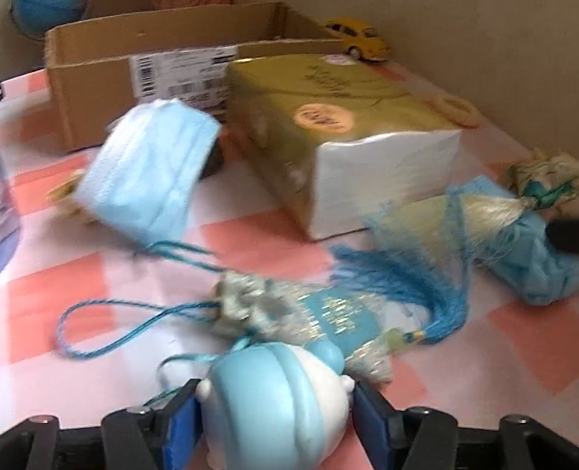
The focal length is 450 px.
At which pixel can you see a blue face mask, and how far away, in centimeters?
(154, 170), 21.5 centimeters

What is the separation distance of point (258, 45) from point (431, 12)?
0.25 m

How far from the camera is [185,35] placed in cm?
39.7

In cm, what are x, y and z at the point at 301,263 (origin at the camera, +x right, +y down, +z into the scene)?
(0.6, 1.4, 22.7)

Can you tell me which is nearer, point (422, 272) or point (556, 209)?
point (422, 272)

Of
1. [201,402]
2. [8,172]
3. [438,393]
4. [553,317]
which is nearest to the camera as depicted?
[201,402]

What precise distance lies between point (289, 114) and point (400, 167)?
6.4cm

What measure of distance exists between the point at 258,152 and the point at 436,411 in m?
0.20

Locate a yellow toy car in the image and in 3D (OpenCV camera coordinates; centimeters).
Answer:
[358, 37], at (8.0, -23.2, 48.0)

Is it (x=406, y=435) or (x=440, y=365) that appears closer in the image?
(x=406, y=435)

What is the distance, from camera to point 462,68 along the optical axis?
422 millimetres

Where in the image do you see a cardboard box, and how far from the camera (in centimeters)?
(167, 56), 28.1 centimeters

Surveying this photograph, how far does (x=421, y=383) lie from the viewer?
17.4 cm

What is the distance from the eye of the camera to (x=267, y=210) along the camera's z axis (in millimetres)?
257

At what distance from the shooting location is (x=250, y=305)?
178 millimetres

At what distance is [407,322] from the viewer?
199 mm

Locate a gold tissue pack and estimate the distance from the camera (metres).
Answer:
(340, 135), 0.210 metres

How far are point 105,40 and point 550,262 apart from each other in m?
0.40

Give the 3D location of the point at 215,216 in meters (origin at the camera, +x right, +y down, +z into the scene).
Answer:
(-0.042, -0.011, 0.250)

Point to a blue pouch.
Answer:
(316,316)

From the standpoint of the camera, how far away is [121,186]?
8.07 inches

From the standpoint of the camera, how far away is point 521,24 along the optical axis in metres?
0.34

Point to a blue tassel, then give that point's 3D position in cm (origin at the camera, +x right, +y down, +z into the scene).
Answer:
[410,281], at (6.2, 2.3, 22.1)
